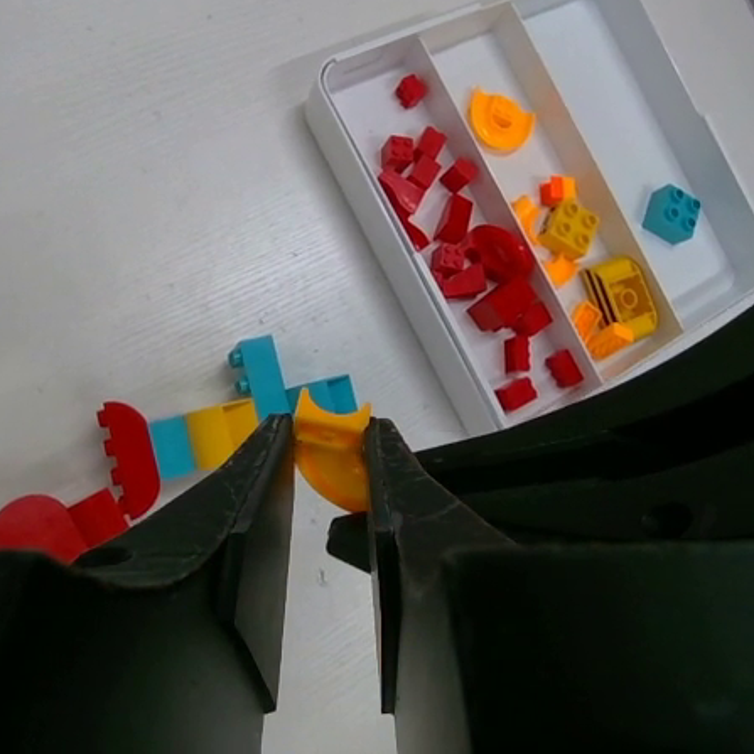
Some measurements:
In a straight line, how far is the orange curved lego near (328, 437) from the fingertips? (Unit: m)
0.009 meters
